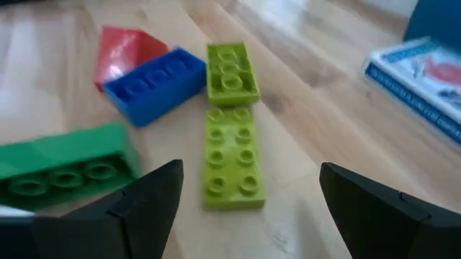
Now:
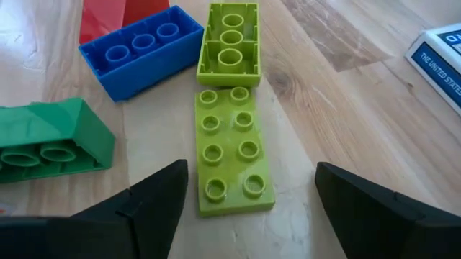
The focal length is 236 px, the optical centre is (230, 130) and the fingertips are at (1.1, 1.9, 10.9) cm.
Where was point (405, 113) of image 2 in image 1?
[372, 115]
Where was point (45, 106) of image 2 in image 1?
[85, 131]
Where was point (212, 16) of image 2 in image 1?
[210, 54]
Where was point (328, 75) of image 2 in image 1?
[307, 92]
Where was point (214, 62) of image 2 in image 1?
[218, 88]
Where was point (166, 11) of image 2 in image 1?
[172, 51]
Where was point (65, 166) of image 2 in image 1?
[101, 183]
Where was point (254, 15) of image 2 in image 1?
[244, 51]
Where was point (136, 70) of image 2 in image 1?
[154, 98]
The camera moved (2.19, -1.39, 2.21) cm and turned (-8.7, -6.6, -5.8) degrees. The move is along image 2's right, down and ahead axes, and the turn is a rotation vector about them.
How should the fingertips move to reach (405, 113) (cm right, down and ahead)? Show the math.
Same point in image 1: (372, 115)
Lens distortion: small
With the camera's turn undone = (372, 115) rotated by (8.7, 6.6, 5.8) degrees = (418, 93)
Disparity in y = 93 - 113 = -20 px
Pixels from centre = 93 - 130 = -37 px
Depth = (focal length * move down - pixels from centre * move ahead) / disparity = (236 * (-1.39) - (-37) * 2.21) / (-20) = (-328.04 - (-81.77)) / (-20) = -246.27 / (-20) = 12.3 cm
Right of the camera = (x - centre x) * depth / focal length = (405 - 230) * 12.3 / 236 = 9.1 cm
Down from the camera = (y - centre y) * depth / focal length = (113 - 130) * 12.3 / 236 = -0.9 cm
Offset = (right, down, depth) - fingertips = (9.1, -0.9, 12.3) - (1.1, 1.9, 10.9) = (8.0, -2.8, 1.4) cm
If I closed now, would that point be between the fingertips? no
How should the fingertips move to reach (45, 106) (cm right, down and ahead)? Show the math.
Same point in image 1: (85, 131)
Lens distortion: small
With the camera's turn undone = (85, 131) rotated by (8.7, 6.6, 5.8) degrees = (121, 83)
Disparity in x = 121 - 45 = 76 px
Pixels from centre = 121 - 230 = -109 px
Depth = (focal length * move right - pixels from centre * move ahead) / disparity = (236 * 2.19 - (-109) * 2.21) / 76 = (516.84 - (-240.89)) / 76 = 757.73 / 76 = 10.0 cm
Right of the camera = (x - centre x) * depth / focal length = (45 - 230) * 10.0 / 236 = -7.8 cm
Down from the camera = (y - centre y) * depth / focal length = (106 - 130) * 10.0 / 236 = -1.0 cm
Offset = (right, down, depth) - fingertips = (-7.8, -1.0, 10.0) - (1.1, 1.9, 10.9) = (-8.9, -2.9, -0.9) cm
If I closed now, would that point be between the fingertips? no
